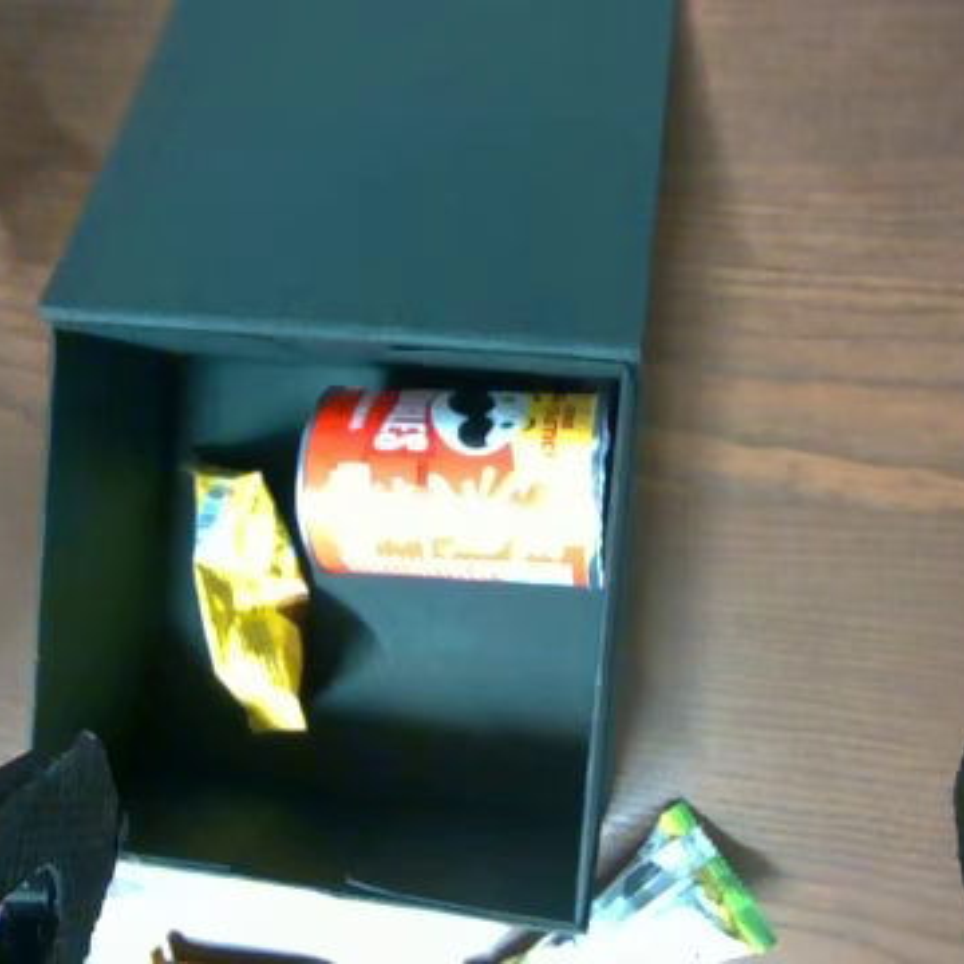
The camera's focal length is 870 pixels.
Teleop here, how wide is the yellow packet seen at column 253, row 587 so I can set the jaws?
0.039 m
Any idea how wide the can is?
0.063 m
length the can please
0.099 m
